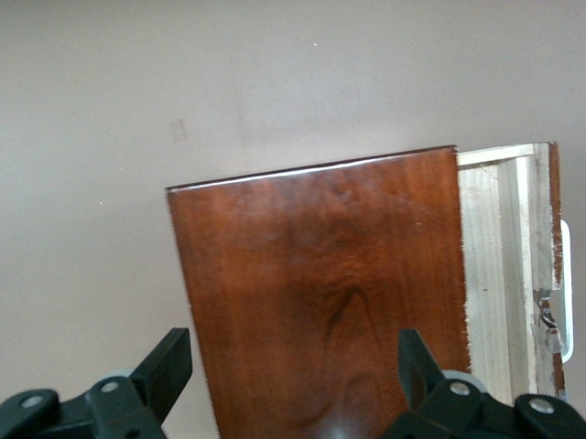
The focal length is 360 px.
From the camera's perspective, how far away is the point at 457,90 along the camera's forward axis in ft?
1.58

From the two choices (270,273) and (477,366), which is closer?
(270,273)

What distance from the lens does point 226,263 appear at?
1.078 feet

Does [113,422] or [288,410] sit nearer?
[113,422]

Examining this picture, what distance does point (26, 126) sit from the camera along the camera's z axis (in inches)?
21.08

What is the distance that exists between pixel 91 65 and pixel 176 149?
6.75 inches

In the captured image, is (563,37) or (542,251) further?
(563,37)

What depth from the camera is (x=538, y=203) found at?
339mm

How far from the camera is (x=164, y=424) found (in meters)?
0.61

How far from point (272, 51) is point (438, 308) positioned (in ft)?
1.29

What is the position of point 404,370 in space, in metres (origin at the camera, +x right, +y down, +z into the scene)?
(0.043, 0.058, 0.140)

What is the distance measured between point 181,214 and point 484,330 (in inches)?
14.19

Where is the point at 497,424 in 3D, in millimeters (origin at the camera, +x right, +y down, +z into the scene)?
(55, 55, 96)

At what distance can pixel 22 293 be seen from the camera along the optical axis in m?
0.58

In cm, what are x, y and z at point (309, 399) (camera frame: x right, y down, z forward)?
(1.4, 17.4, 34.9)

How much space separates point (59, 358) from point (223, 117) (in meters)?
0.49

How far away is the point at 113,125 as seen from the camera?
52.5cm

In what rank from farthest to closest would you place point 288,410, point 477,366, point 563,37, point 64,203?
point 64,203 > point 563,37 > point 477,366 > point 288,410

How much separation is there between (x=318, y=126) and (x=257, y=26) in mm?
159

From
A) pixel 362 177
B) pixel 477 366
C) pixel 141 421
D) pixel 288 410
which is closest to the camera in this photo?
pixel 141 421

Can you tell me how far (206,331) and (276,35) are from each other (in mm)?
396

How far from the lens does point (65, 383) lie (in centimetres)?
60.7

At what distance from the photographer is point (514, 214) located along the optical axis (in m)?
0.37
